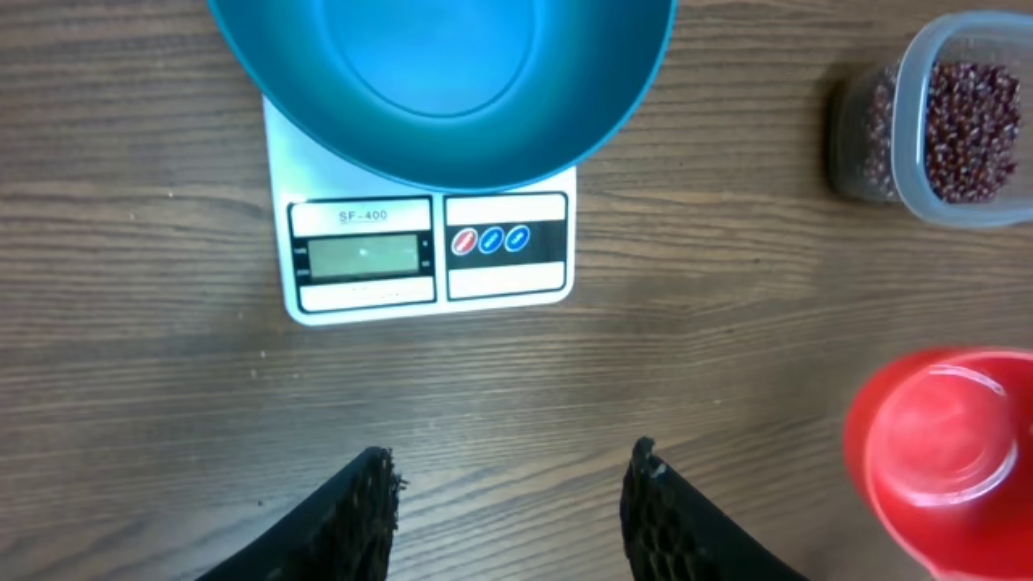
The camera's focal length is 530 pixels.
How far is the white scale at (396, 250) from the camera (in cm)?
26.6
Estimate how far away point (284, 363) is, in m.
0.27
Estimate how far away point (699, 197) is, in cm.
33.5
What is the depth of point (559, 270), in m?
0.29
